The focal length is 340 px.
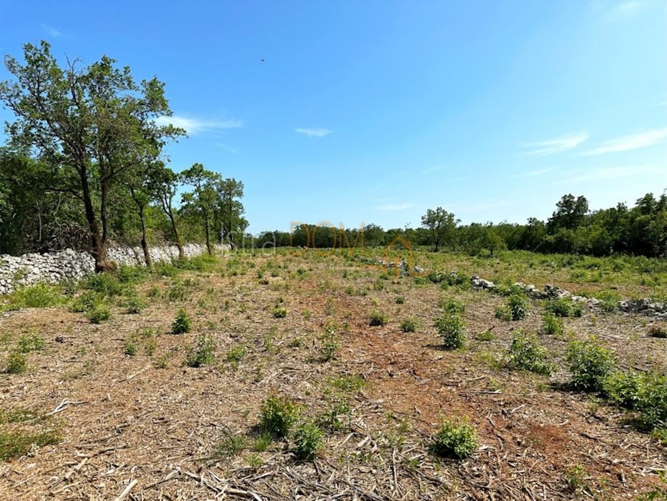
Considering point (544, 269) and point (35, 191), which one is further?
point (544, 269)

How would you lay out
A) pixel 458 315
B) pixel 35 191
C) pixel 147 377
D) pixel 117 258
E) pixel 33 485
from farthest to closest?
pixel 117 258 > pixel 35 191 > pixel 458 315 > pixel 147 377 > pixel 33 485

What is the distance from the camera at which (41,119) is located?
51.9ft

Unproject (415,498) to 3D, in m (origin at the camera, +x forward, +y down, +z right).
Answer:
(3.96, 2.89, 0.96)

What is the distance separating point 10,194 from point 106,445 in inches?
866

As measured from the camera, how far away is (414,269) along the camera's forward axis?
27344mm

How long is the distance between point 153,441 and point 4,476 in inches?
63.4

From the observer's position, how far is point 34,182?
17.5 meters

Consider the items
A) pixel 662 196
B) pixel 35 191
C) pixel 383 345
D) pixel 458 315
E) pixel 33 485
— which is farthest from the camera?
pixel 662 196

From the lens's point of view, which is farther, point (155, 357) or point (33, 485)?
point (155, 357)

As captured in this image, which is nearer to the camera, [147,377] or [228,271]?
[147,377]

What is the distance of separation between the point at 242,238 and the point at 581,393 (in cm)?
6410

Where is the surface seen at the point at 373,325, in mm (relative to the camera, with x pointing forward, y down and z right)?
(11930, 2636, 1396)

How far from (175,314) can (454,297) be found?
12.5 metres

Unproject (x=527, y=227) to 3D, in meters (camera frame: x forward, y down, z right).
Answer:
(52.59, -3.53, 30.09)

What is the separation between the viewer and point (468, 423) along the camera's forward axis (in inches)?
211

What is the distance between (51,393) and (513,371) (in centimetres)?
946

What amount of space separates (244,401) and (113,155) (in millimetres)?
17765

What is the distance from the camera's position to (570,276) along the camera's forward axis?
24906mm

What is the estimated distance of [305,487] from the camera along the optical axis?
4.11 m

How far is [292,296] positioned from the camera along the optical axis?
16.9 m

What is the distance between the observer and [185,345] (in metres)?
9.27

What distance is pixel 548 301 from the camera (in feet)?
50.2
